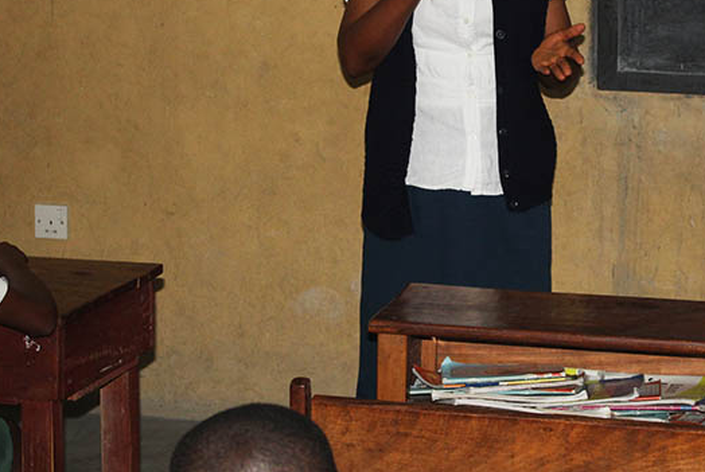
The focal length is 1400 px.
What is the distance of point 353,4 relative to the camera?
3011 millimetres

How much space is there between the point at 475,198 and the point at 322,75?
1278 mm

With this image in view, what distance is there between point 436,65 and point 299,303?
1489 mm

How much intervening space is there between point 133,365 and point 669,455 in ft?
4.89

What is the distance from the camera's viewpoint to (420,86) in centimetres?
300

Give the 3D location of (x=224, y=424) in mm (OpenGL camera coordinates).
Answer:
(-119, -176, -1334)

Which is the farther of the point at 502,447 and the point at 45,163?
the point at 45,163

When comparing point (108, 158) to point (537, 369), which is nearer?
point (537, 369)

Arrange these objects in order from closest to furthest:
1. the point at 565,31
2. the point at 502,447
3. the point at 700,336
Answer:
the point at 502,447 < the point at 700,336 < the point at 565,31

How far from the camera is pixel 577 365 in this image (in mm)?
2706

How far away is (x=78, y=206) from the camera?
4.43 metres

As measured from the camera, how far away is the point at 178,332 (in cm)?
443

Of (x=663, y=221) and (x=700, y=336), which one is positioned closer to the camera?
(x=700, y=336)

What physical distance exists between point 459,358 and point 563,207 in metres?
1.38

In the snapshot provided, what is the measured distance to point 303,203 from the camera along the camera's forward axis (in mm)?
4246

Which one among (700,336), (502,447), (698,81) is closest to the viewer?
(502,447)

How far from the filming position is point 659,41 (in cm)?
388

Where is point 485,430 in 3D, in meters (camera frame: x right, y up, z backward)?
(0.16, -0.24, -1.74)

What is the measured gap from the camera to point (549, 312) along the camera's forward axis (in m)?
2.49

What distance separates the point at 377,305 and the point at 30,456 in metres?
0.82

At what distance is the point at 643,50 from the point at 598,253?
603 mm

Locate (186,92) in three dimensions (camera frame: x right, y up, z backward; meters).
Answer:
(-0.50, 0.44, -4.28)

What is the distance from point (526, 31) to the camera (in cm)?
298
